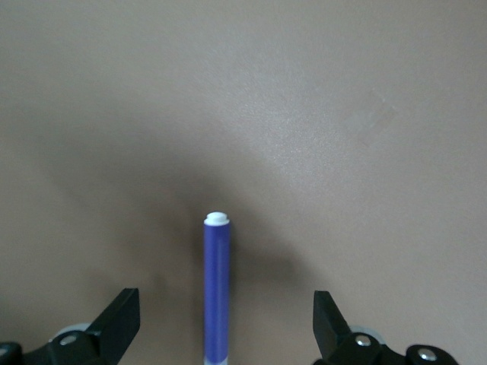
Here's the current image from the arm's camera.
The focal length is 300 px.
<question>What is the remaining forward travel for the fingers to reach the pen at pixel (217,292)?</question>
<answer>Close to 0.3in.</answer>
